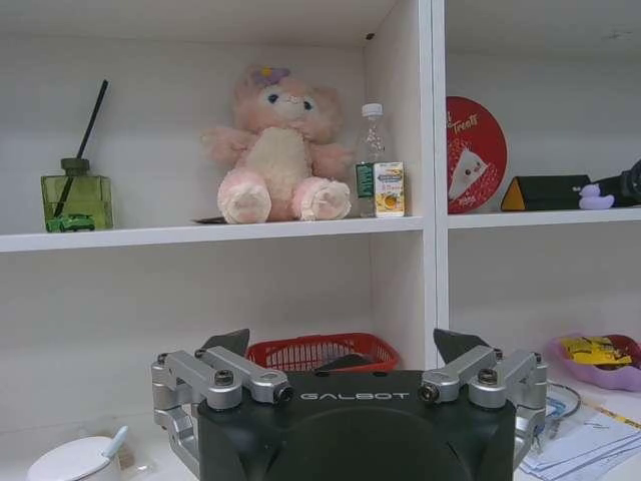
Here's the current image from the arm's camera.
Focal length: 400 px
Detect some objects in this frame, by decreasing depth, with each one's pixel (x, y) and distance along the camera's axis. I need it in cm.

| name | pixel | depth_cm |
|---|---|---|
| red plastic basket | [307, 353] | 76.7 |
| yellow snack packet | [584, 350] | 73.8 |
| purple bowl | [627, 378] | 70.8 |
| purple rubber duck | [591, 198] | 67.0 |
| green glass bottle | [77, 199] | 63.8 |
| pink teddy bear | [281, 154] | 62.1 |
| clear plastic bottle | [373, 146] | 61.4 |
| yellow white juice carton | [389, 177] | 56.8 |
| green toy car | [73, 221] | 50.0 |

